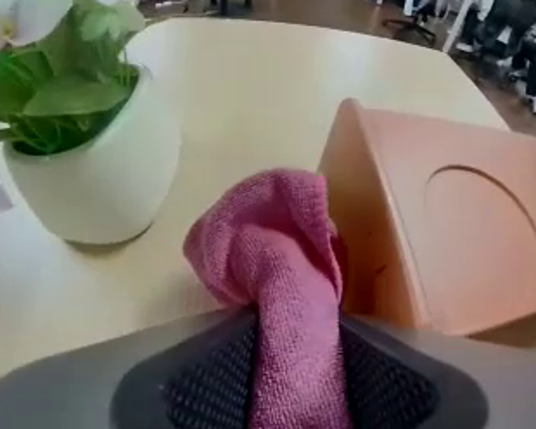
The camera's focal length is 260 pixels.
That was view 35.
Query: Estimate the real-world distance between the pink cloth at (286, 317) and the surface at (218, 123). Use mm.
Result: 201
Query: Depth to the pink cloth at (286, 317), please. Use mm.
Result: 99
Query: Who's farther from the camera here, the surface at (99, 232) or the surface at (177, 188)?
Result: surface at (177, 188)
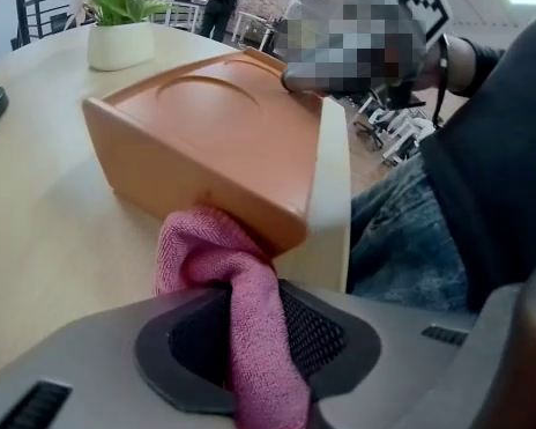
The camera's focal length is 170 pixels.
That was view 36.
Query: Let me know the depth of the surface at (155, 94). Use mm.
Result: 93
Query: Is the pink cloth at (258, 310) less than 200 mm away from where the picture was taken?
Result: yes
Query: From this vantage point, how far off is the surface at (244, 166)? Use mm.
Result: 101
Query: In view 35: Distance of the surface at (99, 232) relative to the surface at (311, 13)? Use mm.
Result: 3257
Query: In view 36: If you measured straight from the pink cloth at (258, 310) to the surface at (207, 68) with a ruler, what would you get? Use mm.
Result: 195
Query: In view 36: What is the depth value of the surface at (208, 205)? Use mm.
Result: 102
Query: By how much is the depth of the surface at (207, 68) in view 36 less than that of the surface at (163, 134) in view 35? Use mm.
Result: 53
